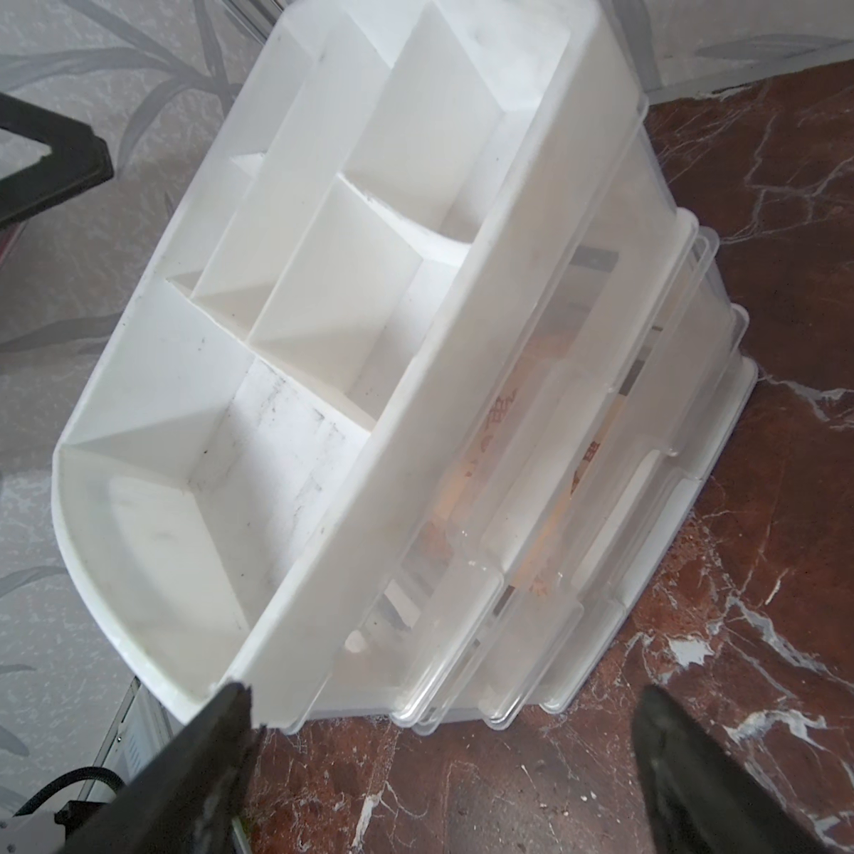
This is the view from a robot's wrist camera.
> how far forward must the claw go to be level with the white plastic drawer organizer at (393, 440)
Around 2.2 inches.
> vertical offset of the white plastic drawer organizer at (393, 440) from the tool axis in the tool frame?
Up 1.0 inches.
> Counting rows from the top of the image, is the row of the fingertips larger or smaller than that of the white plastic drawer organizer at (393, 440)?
Larger.
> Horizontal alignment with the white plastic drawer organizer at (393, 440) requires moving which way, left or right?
Left.
